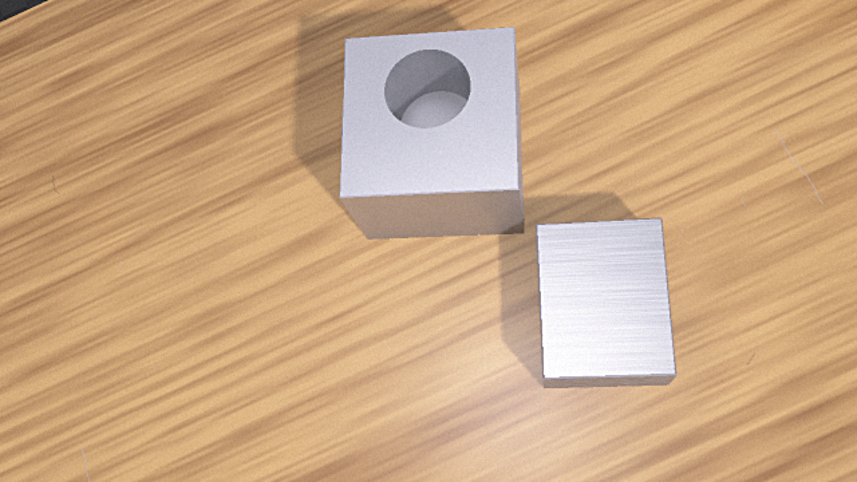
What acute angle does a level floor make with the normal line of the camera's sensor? 71 degrees.
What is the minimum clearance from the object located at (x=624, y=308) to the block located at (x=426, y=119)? 7 millimetres.
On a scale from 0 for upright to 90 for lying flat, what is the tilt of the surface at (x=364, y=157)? 90 degrees.
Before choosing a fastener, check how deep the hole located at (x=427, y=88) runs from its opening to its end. 36 millimetres.
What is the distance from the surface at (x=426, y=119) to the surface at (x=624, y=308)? 117 millimetres.
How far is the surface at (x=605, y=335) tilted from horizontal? 0 degrees.
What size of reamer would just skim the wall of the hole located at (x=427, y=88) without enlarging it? 34 millimetres.
